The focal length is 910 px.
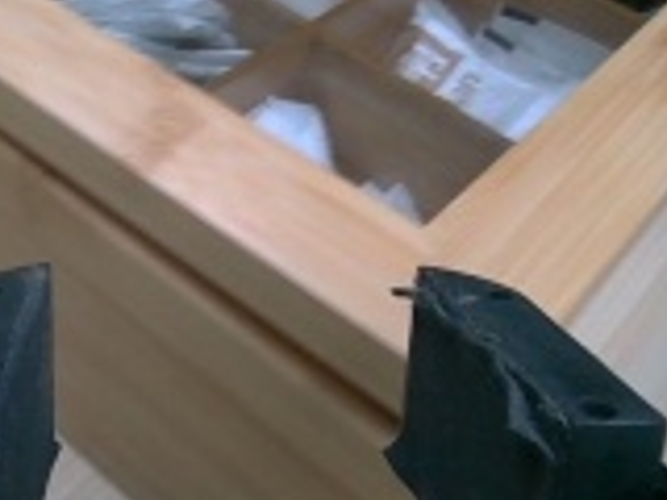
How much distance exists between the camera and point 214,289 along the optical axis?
0.483 ft

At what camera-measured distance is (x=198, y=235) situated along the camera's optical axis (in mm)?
141

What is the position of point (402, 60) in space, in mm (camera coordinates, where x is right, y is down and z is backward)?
(16, -48, -240)

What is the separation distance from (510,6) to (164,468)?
0.494ft

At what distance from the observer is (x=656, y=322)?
28.3 centimetres

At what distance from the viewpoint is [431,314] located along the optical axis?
0.317ft

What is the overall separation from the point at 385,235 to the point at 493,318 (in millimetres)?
54

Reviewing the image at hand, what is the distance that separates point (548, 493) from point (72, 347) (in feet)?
0.403

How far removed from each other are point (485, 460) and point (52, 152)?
9.8 cm

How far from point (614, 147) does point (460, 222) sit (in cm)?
3.9

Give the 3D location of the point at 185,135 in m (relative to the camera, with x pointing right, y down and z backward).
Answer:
(-0.025, -0.019, -0.149)

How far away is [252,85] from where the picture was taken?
7.64 inches

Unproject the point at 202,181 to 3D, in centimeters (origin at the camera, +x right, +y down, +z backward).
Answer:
(-2.1, -1.1, -14.3)

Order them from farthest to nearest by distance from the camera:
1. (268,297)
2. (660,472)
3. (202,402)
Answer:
(202,402) → (268,297) → (660,472)

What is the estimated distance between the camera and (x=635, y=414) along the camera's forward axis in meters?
0.078

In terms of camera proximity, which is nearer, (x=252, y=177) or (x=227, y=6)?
(x=252, y=177)

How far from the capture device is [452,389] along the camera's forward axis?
9.3cm

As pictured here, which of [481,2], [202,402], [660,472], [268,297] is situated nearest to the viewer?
[660,472]

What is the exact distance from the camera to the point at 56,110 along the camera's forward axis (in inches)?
5.80

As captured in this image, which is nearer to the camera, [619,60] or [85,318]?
[85,318]

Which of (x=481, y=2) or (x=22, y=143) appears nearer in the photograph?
(x=22, y=143)

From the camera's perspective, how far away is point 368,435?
0.137 metres

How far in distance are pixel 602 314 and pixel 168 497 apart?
0.148 m
